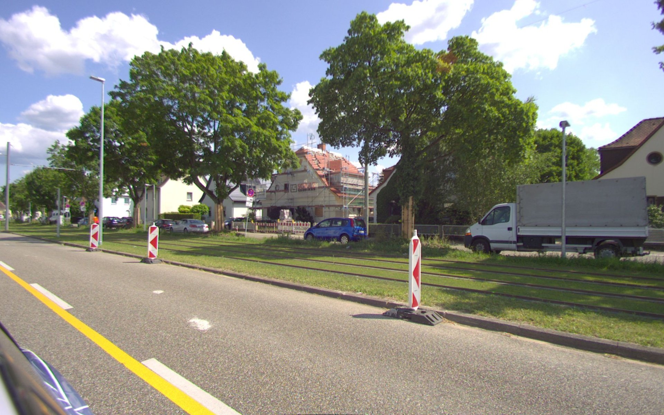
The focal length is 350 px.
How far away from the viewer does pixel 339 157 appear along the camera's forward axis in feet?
155

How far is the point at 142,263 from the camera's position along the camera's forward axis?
37.4 feet

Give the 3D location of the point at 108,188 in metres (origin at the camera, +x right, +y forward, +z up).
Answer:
(-28.78, 45.49, 2.22)

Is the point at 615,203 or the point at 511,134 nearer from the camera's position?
the point at 615,203

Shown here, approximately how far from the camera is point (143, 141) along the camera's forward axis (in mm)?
35766

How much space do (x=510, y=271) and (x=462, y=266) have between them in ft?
4.39

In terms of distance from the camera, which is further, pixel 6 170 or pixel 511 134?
pixel 6 170

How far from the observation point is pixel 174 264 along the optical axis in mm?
10749

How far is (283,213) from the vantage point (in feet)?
121

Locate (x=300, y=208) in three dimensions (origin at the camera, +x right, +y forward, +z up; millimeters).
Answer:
(-2963, 39043, -278)

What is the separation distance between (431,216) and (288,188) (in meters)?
23.3

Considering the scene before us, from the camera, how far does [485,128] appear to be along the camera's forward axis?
1360 cm

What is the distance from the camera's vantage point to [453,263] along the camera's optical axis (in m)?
11.6

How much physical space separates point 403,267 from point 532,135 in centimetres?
797

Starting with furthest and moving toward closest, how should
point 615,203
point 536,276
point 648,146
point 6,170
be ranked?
point 6,170
point 648,146
point 615,203
point 536,276

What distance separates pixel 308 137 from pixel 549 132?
27.0m

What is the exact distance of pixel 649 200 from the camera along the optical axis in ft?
35.6

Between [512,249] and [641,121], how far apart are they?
19878 mm

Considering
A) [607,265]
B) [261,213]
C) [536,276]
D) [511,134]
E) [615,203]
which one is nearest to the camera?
[536,276]

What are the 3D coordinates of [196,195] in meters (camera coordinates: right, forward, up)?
(-24.69, 65.29, 1.97)

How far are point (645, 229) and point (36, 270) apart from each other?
59.0 feet

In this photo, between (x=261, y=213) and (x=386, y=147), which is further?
(x=261, y=213)

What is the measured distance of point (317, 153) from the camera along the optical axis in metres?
43.8
